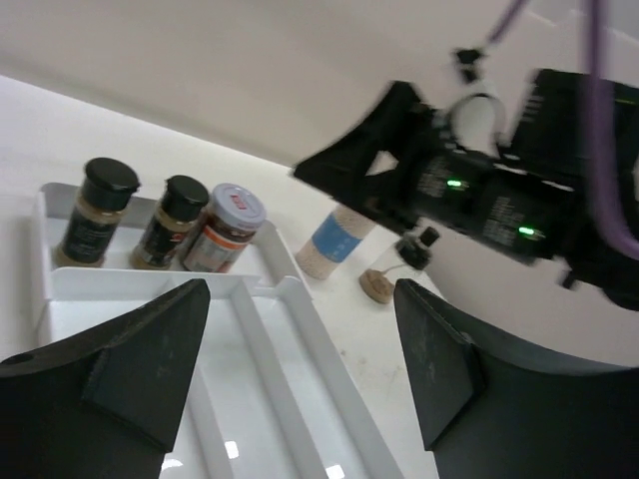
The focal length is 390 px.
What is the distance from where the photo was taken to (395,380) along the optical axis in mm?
510

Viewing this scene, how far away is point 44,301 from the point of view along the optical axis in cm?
27.6

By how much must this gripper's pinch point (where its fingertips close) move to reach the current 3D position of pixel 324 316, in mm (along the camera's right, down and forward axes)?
(22, 79, 368)

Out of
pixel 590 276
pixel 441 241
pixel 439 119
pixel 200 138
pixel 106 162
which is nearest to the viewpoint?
pixel 590 276

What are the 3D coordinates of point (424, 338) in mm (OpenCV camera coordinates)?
(30, 25, 105)

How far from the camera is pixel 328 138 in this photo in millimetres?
830

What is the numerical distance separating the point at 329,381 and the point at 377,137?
10.51 inches

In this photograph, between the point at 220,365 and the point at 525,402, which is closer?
the point at 525,402

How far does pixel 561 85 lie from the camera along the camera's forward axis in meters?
0.216

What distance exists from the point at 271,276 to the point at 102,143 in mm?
281

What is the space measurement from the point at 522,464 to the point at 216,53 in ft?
2.154

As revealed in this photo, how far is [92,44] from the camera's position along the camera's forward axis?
0.524 metres

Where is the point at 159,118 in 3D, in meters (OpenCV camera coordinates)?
(-0.256, -0.212, 0.647)

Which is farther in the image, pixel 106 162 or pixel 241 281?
pixel 241 281

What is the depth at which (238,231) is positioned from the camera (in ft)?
1.287

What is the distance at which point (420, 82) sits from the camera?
0.807m

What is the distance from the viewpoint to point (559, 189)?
23.7 centimetres

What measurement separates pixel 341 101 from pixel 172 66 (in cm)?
32.5

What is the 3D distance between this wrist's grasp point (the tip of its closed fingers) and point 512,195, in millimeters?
178

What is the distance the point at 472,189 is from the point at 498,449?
23.3 cm

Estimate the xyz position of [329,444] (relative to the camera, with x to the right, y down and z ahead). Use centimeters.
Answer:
(1.7, 19.3, 37.5)

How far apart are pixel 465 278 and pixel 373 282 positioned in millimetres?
316

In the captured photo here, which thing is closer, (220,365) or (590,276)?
(590,276)

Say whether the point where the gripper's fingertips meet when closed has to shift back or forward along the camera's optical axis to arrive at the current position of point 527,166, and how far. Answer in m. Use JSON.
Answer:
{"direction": "forward", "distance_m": 0.088}

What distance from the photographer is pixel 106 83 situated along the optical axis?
57.3cm

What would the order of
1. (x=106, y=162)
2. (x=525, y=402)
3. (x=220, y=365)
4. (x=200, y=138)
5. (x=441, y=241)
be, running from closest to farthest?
1. (x=525, y=402)
2. (x=106, y=162)
3. (x=220, y=365)
4. (x=200, y=138)
5. (x=441, y=241)

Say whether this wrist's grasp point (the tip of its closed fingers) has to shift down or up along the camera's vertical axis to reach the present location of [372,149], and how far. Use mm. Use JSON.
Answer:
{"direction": "up", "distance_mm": 89}
